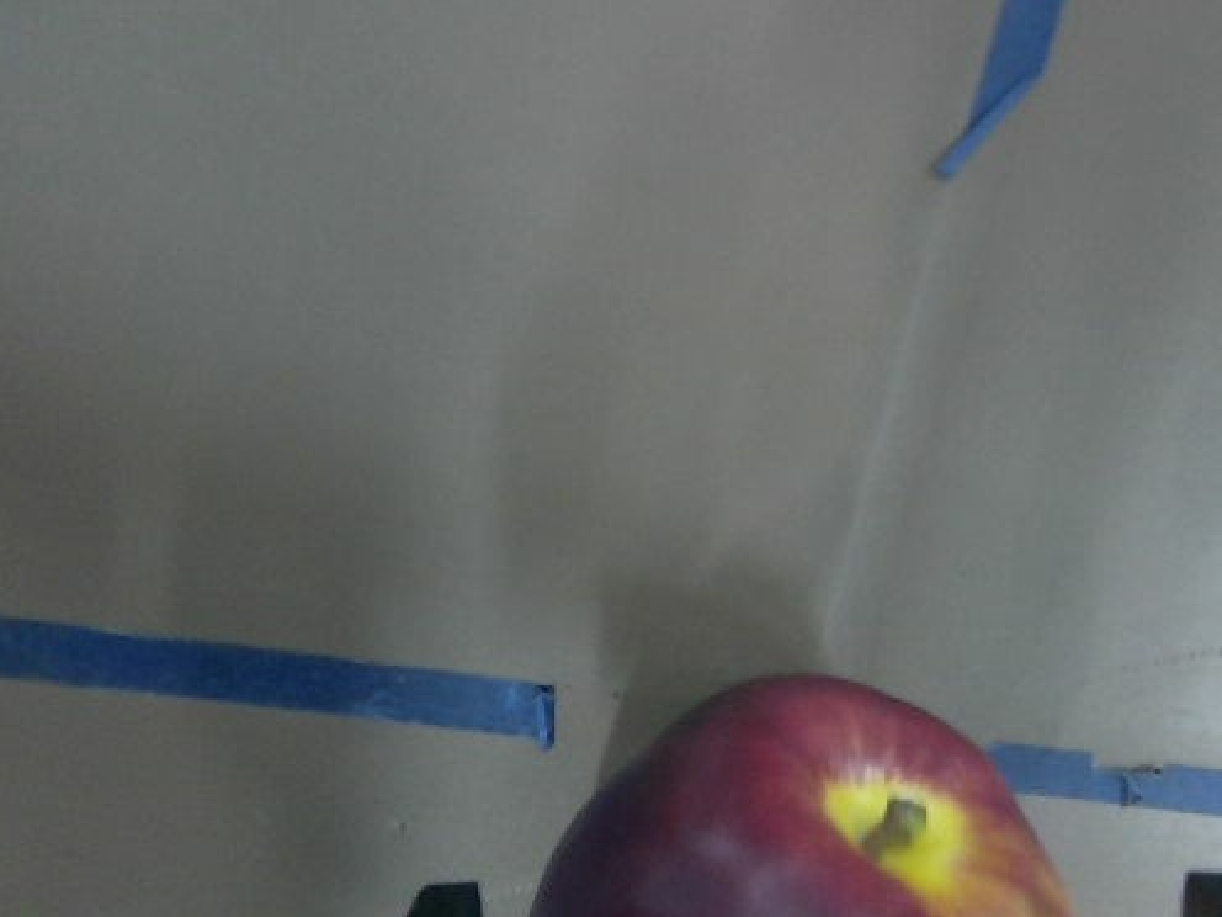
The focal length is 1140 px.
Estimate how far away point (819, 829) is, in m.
0.16
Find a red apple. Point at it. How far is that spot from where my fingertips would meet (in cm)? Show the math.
Where the fingertips would meet: pixel (824, 902), depth ≈ 16.0 cm
Red apple: pixel (814, 893), depth ≈ 15.5 cm
Forward = object depth - fingertip depth = 15.5 - 16.0 = -0.5 cm
Right of the fingertips ≈ -0.2 cm
Down from the fingertips ≈ -0.3 cm
Distance = √(forward² + right² + down²) = √((-0.5)² + (-0.2)² + (-0.3)²) = 0.6 cm
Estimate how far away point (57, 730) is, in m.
0.18
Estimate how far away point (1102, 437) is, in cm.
19.9
